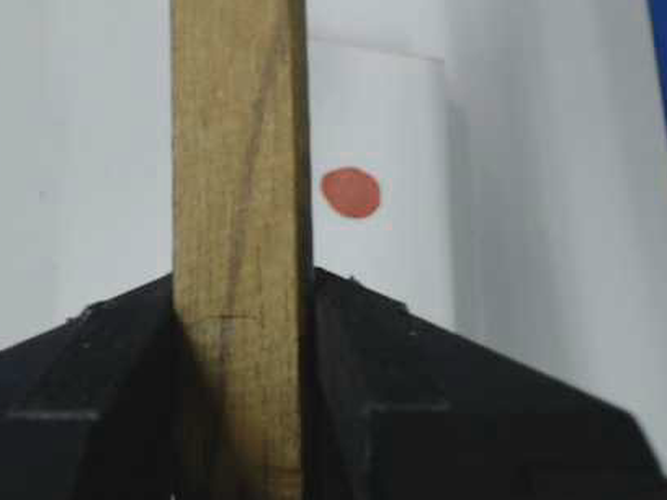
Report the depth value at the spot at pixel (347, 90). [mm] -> ~305 millimetres
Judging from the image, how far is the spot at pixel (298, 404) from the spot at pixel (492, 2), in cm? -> ~26 centimetres
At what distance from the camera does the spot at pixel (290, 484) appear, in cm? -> ~13 centimetres
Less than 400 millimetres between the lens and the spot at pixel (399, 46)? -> Yes
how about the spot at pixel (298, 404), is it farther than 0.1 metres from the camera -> Yes
